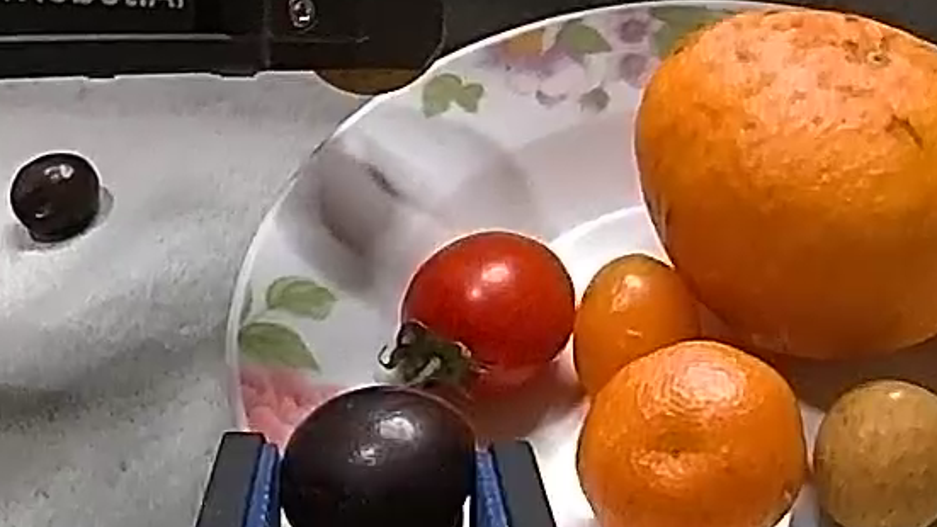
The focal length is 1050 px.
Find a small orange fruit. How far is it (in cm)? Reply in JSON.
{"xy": [633, 318], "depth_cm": 18.4}
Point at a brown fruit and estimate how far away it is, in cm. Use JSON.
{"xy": [888, 459], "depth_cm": 14.8}
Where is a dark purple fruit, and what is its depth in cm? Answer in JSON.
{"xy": [378, 505], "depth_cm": 11.6}
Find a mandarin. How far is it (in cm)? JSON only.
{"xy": [689, 454], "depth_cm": 15.0}
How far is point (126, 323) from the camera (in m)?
0.243
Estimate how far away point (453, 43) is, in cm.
30.3
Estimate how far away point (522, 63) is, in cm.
24.7
